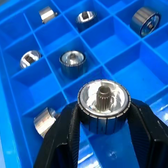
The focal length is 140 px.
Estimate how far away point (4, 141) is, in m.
0.107
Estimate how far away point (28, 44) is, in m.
0.195
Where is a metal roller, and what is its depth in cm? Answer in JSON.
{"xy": [103, 106], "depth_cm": 9.2}
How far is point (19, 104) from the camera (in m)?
0.141
